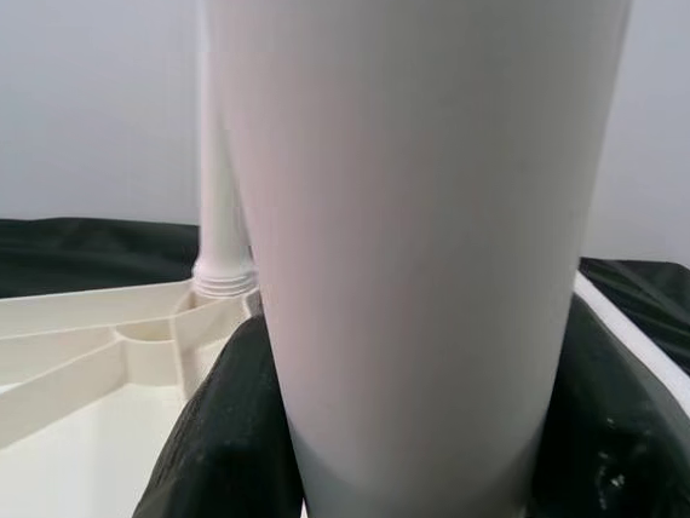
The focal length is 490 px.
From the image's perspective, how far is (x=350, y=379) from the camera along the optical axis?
54 mm

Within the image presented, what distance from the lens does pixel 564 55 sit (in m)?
0.05

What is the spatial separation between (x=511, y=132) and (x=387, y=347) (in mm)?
26

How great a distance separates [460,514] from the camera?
60mm

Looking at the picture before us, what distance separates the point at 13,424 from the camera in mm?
292

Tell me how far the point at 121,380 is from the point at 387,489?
0.32 metres

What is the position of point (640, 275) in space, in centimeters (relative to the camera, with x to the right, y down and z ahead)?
(38.0, 2.1, 61.0)

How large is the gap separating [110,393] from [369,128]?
339 mm

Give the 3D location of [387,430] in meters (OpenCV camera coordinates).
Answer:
(0.005, 0.020, 0.055)

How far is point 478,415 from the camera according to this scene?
2.14 inches

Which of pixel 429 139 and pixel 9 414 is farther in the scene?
pixel 9 414

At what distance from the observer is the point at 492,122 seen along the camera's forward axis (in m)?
0.05

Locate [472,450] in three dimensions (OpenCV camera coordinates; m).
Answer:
(0.015, 0.022, 0.056)

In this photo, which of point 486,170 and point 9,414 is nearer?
point 486,170

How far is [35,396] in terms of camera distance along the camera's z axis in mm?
298

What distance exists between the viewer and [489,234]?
5.3 cm

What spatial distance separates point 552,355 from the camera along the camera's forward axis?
0.06 meters

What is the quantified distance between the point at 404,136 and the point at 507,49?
1.3 cm

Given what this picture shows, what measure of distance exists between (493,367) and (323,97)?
0.03m
